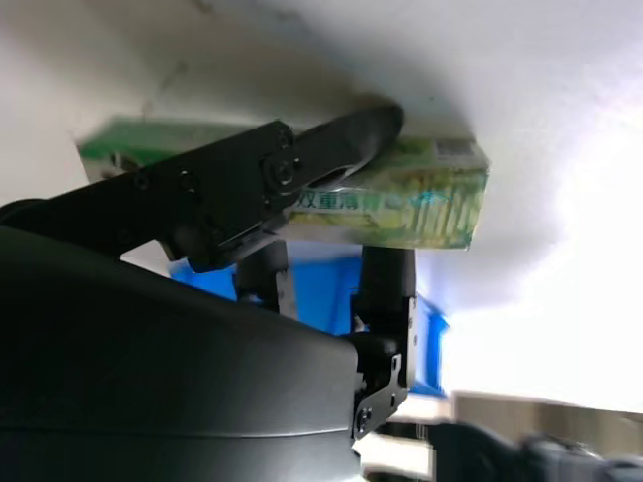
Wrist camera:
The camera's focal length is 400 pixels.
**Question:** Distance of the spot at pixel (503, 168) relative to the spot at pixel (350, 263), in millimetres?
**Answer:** About 127 millimetres.

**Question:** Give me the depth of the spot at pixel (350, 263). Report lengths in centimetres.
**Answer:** About 27.6 centimetres.

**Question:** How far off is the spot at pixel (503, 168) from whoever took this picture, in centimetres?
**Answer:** About 17.8 centimetres.

